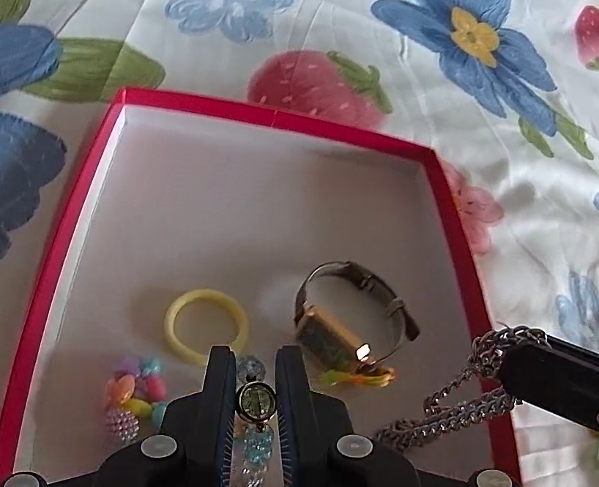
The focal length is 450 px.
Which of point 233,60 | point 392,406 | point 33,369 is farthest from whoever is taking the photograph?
point 233,60

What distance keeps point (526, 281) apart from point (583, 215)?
145 millimetres

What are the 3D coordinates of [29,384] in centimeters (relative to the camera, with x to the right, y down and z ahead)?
(-10.1, 5.4, 14.3)

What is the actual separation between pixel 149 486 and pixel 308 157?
0.245 meters

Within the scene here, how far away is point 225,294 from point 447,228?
5.72 inches

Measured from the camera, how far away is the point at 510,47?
509 mm

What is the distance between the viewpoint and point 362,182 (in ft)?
0.964

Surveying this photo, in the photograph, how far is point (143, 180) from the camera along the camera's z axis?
0.242 meters

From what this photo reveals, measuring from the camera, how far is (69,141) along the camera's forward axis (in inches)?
9.23

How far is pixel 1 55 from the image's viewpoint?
0.786 feet

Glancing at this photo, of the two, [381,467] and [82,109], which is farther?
[82,109]

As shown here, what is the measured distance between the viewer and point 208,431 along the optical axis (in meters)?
0.084

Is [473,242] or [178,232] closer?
[178,232]

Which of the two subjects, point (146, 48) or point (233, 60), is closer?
point (146, 48)

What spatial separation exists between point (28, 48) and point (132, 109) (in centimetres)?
9.9

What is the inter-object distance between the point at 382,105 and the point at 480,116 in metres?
0.120

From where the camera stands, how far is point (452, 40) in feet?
1.575

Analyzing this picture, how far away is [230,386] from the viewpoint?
0.102 metres

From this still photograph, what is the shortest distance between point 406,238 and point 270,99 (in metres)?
0.142

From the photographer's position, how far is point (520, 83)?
50.3 cm

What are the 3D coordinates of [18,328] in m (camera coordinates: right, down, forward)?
(-0.123, 0.038, 0.169)

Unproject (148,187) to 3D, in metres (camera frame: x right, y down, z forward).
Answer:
(-0.084, -0.032, 0.240)

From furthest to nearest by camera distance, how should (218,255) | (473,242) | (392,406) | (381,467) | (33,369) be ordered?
(473,242) > (218,255) > (392,406) > (33,369) > (381,467)
